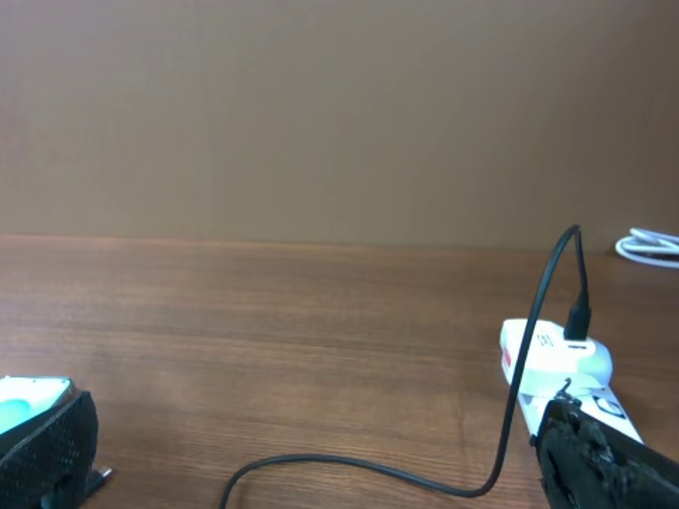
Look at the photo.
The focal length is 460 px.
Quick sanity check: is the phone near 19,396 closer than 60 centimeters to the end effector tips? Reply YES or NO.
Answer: YES
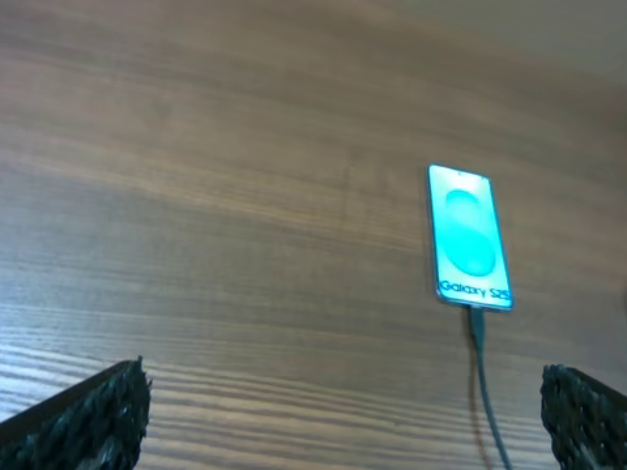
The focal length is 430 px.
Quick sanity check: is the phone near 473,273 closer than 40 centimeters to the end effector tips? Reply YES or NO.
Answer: YES
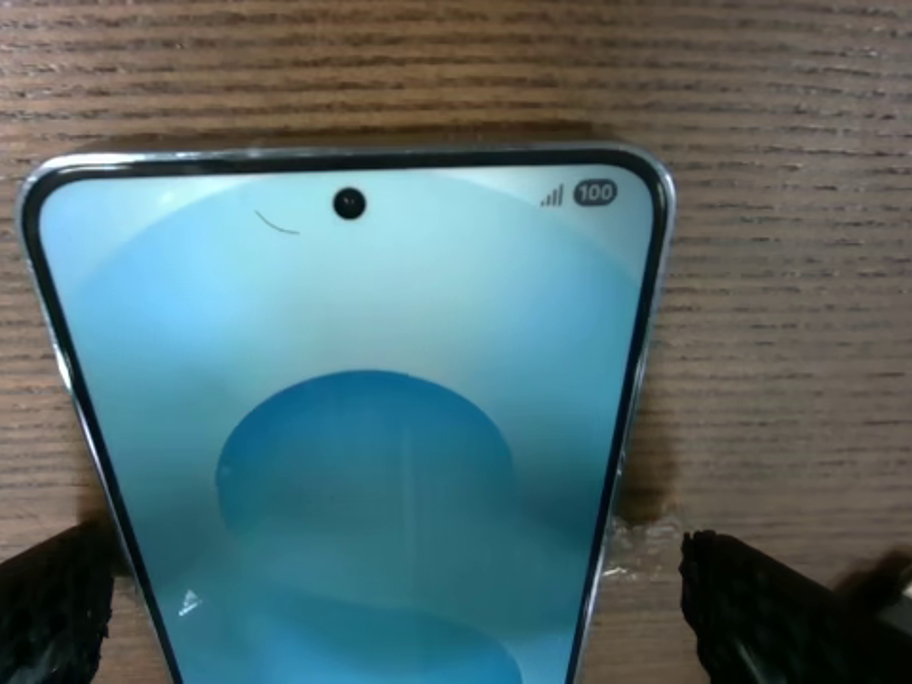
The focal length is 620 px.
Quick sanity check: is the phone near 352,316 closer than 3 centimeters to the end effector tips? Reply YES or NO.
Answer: NO
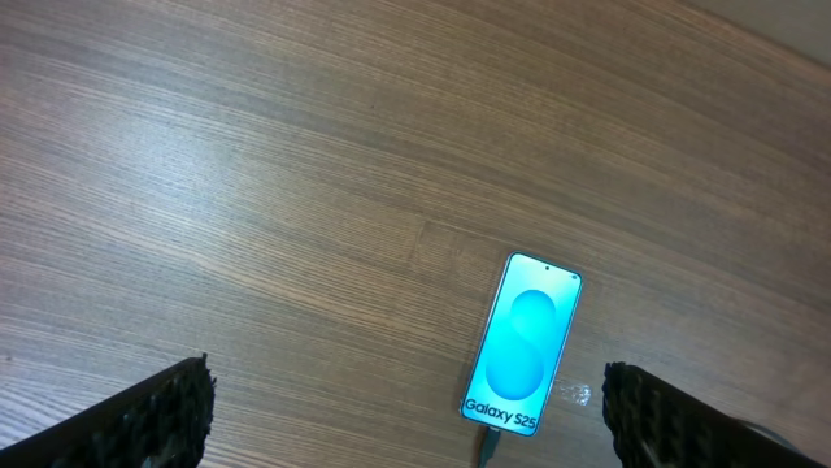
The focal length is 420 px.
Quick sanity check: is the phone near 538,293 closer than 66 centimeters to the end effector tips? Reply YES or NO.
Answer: YES
